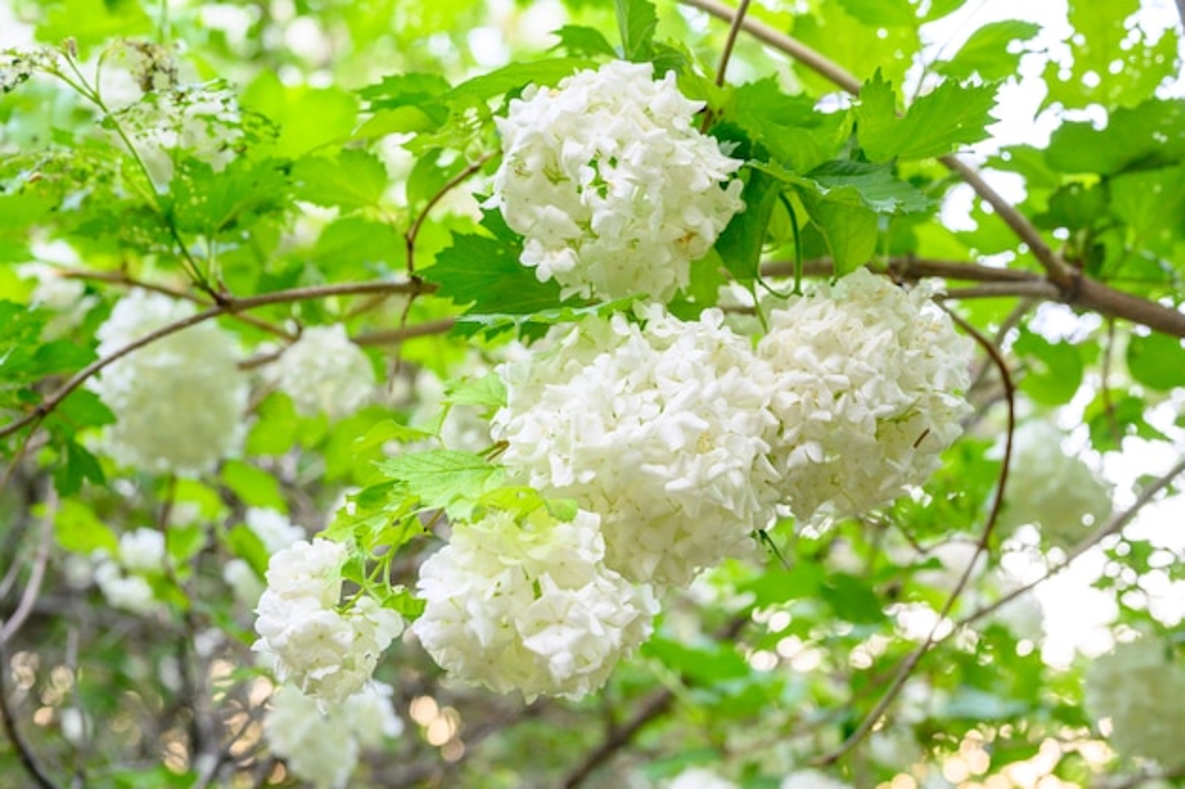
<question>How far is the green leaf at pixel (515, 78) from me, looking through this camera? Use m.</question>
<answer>About 0.547 meters</answer>
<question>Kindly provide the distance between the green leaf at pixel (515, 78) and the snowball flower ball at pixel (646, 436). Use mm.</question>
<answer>About 139 millimeters</answer>
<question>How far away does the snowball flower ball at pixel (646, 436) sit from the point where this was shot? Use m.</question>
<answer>About 0.460 meters</answer>
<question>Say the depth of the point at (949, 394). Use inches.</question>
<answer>About 20.2 inches</answer>
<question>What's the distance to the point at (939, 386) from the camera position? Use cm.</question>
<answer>About 50.7 centimeters</answer>
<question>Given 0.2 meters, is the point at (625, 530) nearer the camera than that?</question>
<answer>No</answer>
